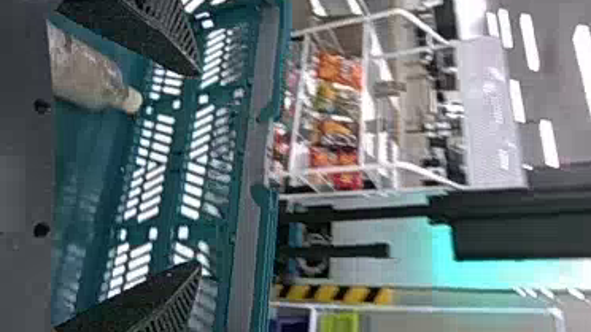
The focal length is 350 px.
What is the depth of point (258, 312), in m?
0.332
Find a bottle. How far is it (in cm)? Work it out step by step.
Pixel: (89, 72)
Edge pixels: (70, 101), (100, 52)
Span in the image = √((100 - 70)² + (101 - 52)²) = 57 px
Physical span ≈ 6.5 cm
Distance from the camera = focal length · physical span / span in the image = 350 · 6.5 / 57 = 39.9 cm
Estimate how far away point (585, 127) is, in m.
4.182
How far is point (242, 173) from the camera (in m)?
0.387
